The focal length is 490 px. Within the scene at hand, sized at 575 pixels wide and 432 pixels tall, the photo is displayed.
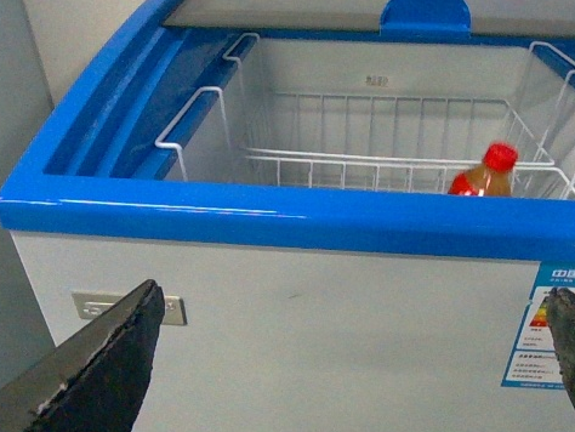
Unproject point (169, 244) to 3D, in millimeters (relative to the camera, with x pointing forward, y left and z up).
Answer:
(279, 67, -16)

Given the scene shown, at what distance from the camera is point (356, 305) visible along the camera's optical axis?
286 millimetres

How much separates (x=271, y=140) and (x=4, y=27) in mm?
435

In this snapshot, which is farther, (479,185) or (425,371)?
(479,185)

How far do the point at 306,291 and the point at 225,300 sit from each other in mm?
50

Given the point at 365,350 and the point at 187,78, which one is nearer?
the point at 365,350

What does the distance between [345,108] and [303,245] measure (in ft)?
1.757

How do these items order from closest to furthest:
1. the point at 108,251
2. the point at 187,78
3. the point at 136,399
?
the point at 136,399 → the point at 108,251 → the point at 187,78

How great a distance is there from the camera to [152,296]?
9.6 cm

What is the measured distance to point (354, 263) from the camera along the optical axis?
27.0 cm

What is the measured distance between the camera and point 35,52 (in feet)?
2.663

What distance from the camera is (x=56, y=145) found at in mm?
302

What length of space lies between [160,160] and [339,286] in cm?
17.7

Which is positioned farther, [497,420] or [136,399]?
[497,420]

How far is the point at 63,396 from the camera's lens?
69 mm

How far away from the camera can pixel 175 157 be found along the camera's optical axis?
0.391m

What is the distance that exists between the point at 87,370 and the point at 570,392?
87 mm

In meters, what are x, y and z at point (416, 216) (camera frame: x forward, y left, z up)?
(0.251, -0.068, 0.000)

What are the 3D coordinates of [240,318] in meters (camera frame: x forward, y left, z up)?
(0.302, 0.028, -0.063)

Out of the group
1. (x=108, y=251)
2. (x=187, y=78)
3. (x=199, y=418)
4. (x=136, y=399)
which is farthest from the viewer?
(x=187, y=78)

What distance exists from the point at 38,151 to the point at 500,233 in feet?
0.894

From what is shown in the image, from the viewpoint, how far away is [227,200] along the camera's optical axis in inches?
10.39

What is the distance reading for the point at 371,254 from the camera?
265 millimetres
